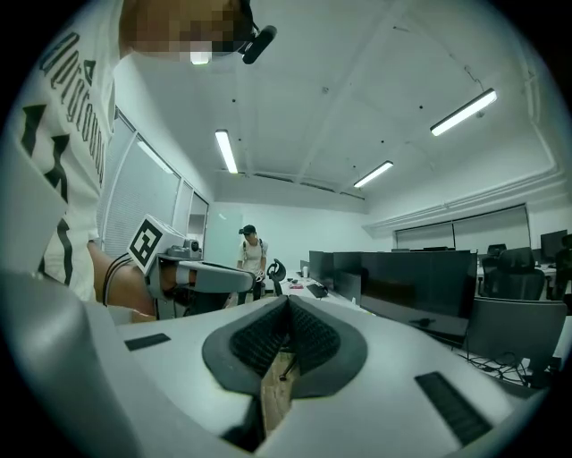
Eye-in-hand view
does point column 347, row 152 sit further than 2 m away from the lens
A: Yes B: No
A: Yes
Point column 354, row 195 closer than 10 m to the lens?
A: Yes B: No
A: Yes
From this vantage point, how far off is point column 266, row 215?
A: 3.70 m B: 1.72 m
A: 3.70 m
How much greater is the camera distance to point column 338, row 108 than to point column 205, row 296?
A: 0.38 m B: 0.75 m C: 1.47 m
C: 1.47 m
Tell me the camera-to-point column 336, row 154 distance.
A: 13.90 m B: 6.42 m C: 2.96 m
C: 2.96 m
